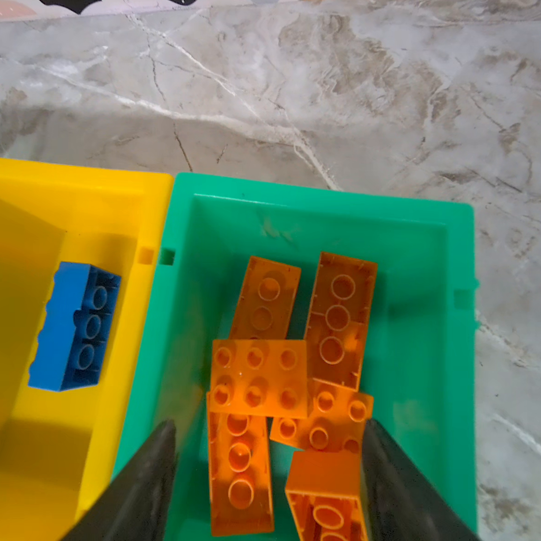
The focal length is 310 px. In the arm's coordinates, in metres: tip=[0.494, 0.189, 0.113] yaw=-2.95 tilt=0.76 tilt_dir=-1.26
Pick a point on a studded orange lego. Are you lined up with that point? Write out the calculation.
Studded orange lego: pixel (264, 306)
Where the gripper would land if it went straight down: (282, 414)
Gap right in the picture: about -0.012 m
Gap up in the picture: about 0.048 m
Picture right, in the arm's axes = (cos(yaw), sin(yaw)) = (cos(-2.95), sin(-2.95)) = (-0.982, -0.190)
Picture up, in the arm's axes = (-sin(yaw), cos(yaw)) = (0.190, -0.982)
Move = gap right * picture right + gap up * picture up = -0.012 * (-0.982, -0.190) + 0.048 * (0.190, -0.982) = (0.021, -0.045) m
Target = tip + move = (0.494, 0.189) + (0.021, -0.045) = (0.515, 0.144) m
Length of the move = sqrt(0.021^2 + (-0.045)^2) = 0.050 m
Lined up (within 0.02 m)? 0.050 >= 0.02, so no
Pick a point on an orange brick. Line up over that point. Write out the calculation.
Orange brick: pixel (329, 432)
Where the gripper would land if it went straight down: (282, 414)
Gap right in the picture: about 0.021 m
Gap up in the picture: about -0.010 m
Picture right, in the arm's axes = (cos(yaw), sin(yaw)) = (cos(-2.95), sin(-2.95)) = (-0.982, -0.190)
Picture up, in the arm's axes = (-sin(yaw), cos(yaw)) = (0.190, -0.982)
Move = gap right * picture right + gap up * picture up = 0.021 * (-0.982, -0.190) + (-0.010) * (0.190, -0.982) = (-0.023, 0.006) m
Target = tip + move = (0.494, 0.189) + (-0.023, 0.006) = (0.471, 0.195) m
Length of the move = sqrt((-0.023)^2 + 0.006^2) = 0.024 m
Lined up already (within 0.02 m)? 0.024 >= 0.02, so no
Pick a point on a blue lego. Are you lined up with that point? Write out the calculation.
Blue lego: pixel (74, 336)
Where the gripper would land if it went straight down: (282, 414)
Gap right in the picture: about -0.119 m
Gap up in the picture: about 0.032 m
Picture right, in the arm's axes = (cos(yaw), sin(yaw)) = (cos(-2.95), sin(-2.95)) = (-0.982, -0.190)
Picture up, in the arm's axes = (-sin(yaw), cos(yaw)) = (0.190, -0.982)
Move = gap right * picture right + gap up * picture up = -0.119 * (-0.982, -0.190) + 0.032 * (0.190, -0.982) = (0.123, -0.009) m
Target = tip + move = (0.494, 0.189) + (0.123, -0.009) = (0.617, 0.180) m
Length of the move = sqrt(0.123^2 + (-0.009)^2) = 0.123 m
Lined up (within 0.02 m)? 0.123 >= 0.02, so no
